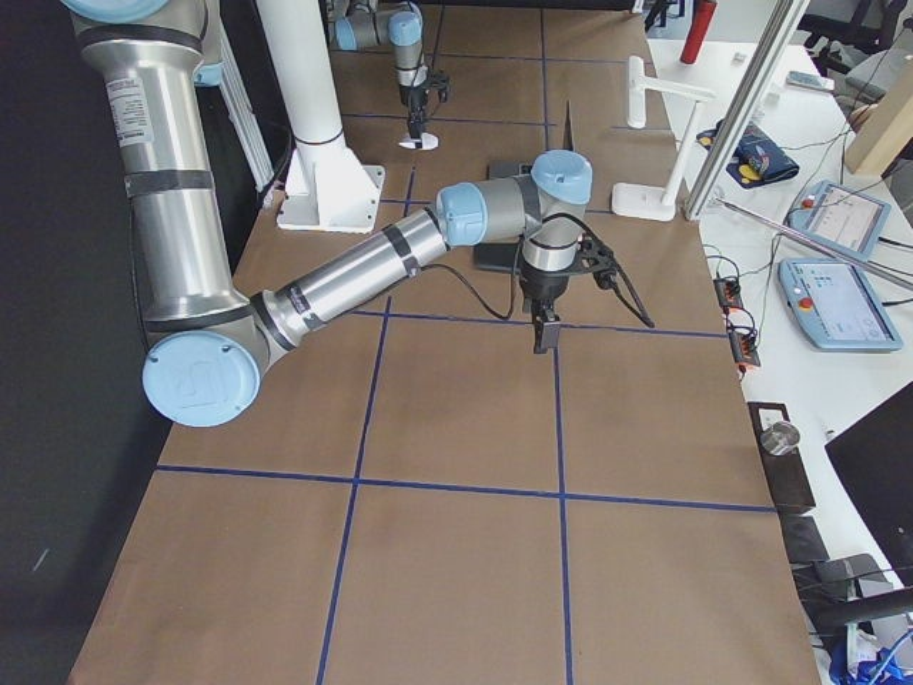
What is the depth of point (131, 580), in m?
0.923
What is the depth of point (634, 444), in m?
1.067
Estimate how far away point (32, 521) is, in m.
0.860
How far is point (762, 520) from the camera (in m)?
0.979
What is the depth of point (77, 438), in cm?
94.5
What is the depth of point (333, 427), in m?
1.087
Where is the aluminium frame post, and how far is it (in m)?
(694, 209), 1.411 m
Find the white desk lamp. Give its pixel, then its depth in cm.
(646, 201), 144.8 cm
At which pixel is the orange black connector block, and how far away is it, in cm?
(741, 324), 135.2 cm
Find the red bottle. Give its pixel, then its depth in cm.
(701, 22), 200.7 cm
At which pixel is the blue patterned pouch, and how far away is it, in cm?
(758, 157), 171.6 cm
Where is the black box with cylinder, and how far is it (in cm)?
(778, 437), 108.3 cm
